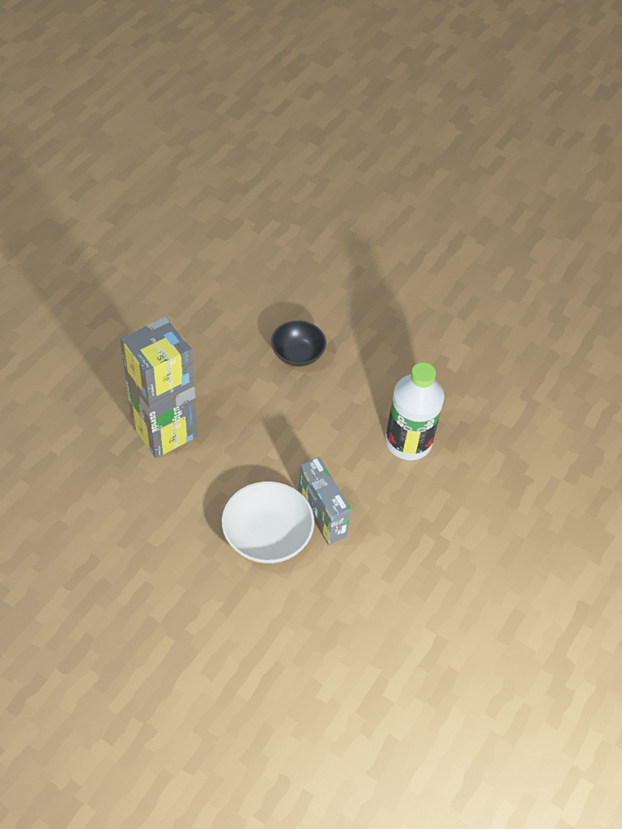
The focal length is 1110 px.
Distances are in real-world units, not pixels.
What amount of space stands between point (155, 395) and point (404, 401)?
0.318 metres

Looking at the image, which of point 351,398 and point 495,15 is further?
point 495,15

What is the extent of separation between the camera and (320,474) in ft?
4.604

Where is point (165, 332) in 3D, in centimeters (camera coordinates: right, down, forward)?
(-18.0, -10.2, 137.0)

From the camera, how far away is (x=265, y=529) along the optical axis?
1433mm

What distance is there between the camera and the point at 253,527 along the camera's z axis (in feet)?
4.704

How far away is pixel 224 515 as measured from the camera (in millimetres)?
1411

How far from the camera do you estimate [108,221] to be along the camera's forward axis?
1.739m

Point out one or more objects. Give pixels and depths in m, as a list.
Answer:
- bowl (298, 342): 1.613 m
- bottle (415, 414): 1.422 m

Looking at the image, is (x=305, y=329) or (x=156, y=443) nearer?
(x=156, y=443)

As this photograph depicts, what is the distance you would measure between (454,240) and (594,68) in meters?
0.532

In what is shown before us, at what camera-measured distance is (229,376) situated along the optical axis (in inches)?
62.06

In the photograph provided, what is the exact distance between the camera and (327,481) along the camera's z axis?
1.398 m

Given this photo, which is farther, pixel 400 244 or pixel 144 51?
pixel 144 51

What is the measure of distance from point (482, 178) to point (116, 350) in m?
0.684

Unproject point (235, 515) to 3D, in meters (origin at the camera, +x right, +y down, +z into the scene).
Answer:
(-0.098, 0.130, 1.432)

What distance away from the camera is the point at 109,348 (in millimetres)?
1594

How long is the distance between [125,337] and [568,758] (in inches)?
28.62
